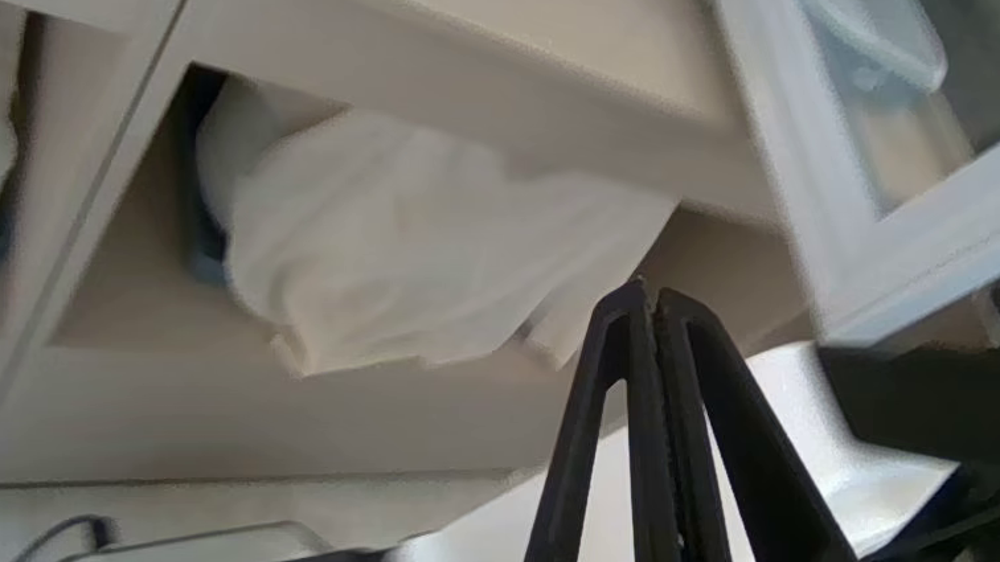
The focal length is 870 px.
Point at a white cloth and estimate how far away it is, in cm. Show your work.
Location: (421, 249)
Edge pixels: (229, 246), (661, 227)
Span in pixels = sqrt((661 - 229)^2 + (246 - 227)^2) = 432 px
Actual span: about 47.0 cm
Distance = focal length * actual span / span in pixels = 870 * 47.0 / 432 = 94.7 cm
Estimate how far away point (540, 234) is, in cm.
96.0
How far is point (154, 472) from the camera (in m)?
1.113
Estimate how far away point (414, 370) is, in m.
1.030
